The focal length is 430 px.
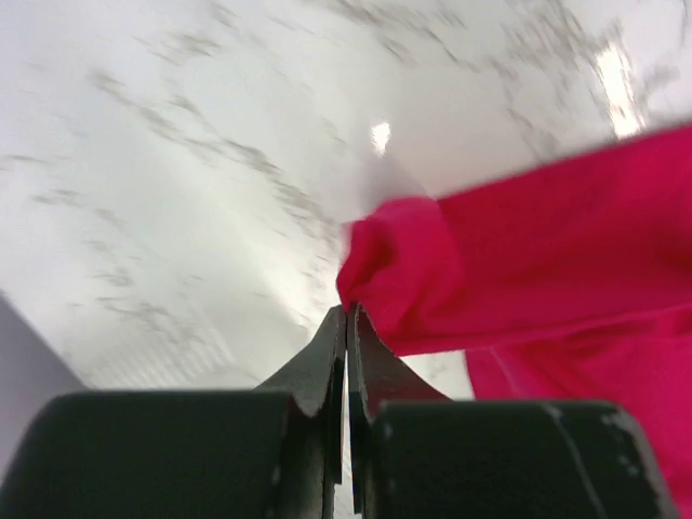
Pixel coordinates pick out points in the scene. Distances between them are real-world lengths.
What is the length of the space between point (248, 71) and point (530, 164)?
0.16m

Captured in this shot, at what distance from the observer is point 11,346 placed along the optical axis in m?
0.35

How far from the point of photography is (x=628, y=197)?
0.708ft

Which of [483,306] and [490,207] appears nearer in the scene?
[490,207]

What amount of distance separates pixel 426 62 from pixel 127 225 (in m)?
0.21

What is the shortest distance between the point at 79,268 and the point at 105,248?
0.106ft

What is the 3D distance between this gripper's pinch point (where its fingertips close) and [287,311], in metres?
0.15

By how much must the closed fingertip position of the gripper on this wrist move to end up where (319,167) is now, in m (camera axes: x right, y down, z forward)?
(-0.017, -0.072, 0.090)

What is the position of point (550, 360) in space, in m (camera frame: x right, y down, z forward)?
(0.122, 0.061, 0.259)

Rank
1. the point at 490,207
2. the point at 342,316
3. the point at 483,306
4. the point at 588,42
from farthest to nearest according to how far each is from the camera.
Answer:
1. the point at 483,306
2. the point at 490,207
3. the point at 588,42
4. the point at 342,316

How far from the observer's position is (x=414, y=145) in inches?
8.85

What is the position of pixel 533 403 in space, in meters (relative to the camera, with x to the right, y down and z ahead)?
(0.014, 0.011, 0.033)

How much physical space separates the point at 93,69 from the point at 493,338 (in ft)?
0.91

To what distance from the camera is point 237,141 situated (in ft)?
0.79

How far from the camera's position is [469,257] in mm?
245

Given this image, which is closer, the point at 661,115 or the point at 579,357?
the point at 661,115

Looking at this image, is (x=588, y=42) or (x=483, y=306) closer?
(x=588, y=42)

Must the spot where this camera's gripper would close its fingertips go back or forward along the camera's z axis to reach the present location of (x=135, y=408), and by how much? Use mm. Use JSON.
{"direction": "back", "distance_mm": 116}

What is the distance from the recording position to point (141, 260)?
0.954 feet

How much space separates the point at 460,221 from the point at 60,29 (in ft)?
0.80

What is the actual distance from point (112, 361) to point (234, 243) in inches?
6.55

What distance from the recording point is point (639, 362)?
9.99 inches

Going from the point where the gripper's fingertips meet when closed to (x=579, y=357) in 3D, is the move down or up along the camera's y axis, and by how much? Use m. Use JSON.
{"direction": "down", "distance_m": 0.040}

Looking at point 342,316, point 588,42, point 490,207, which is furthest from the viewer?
point 490,207

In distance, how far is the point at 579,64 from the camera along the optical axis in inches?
7.69

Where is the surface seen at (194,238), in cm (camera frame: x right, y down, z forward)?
(-10.3, -1.5, 27.5)

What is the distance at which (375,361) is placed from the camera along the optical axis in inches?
3.68
